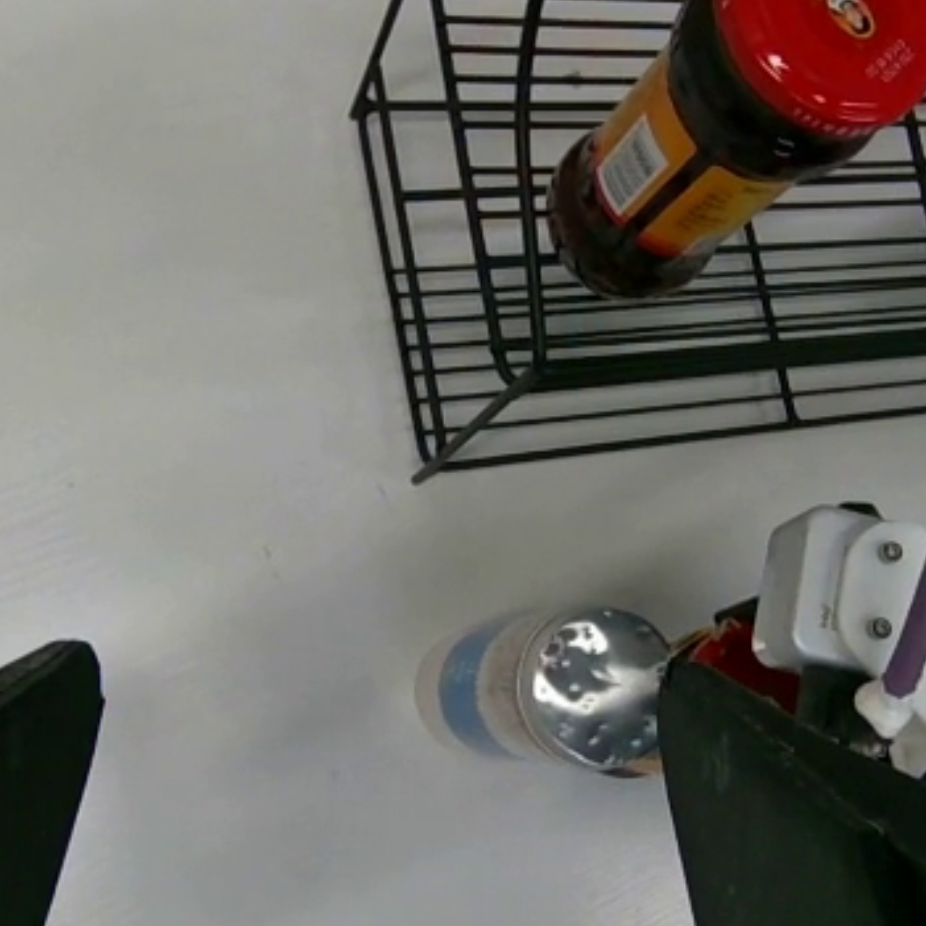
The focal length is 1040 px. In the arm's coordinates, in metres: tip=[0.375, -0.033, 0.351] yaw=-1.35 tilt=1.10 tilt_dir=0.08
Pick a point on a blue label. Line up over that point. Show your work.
Blue label: pixel (473, 684)
Spot straight below the gripper: (215, 733)
Gap right in the image ≈ 0.096 m
Gap up in the image ≈ 0.018 m
Image right, in the arm's axes = (cos(yaw), sin(yaw)) = (cos(-1.35), sin(-1.35)) = (0.219, -0.976)
Image up, in the arm's axes = (-sin(yaw), cos(yaw)) = (0.976, 0.219)
Move = gap right · image right + gap up · image up = 0.096 · (0.219, -0.976) + 0.018 · (0.976, 0.219) = (0.039, -0.090) m
New position = tip + move = (0.375, -0.033) + (0.039, -0.090) = (0.414, -0.123) m
Distance to move = √(0.039² + (-0.090)²) = 0.098 m
Already lined up (within 0.02 m)? 0.098 ≥ 0.02, so no
